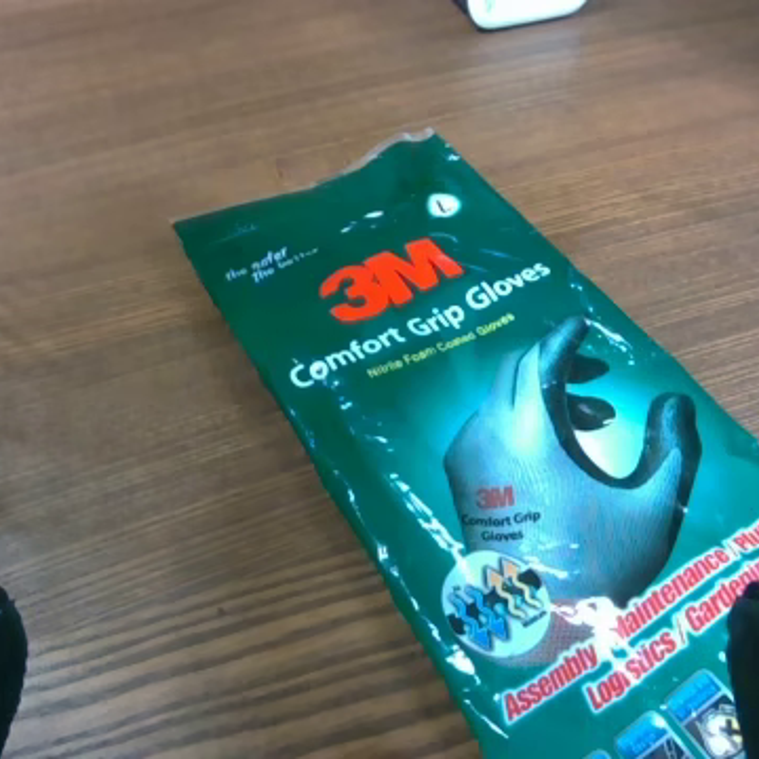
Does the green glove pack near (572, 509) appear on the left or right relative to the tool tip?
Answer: right
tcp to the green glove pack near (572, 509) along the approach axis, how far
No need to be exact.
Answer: roughly 11 cm
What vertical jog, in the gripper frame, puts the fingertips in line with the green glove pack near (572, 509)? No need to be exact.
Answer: down by 6 cm
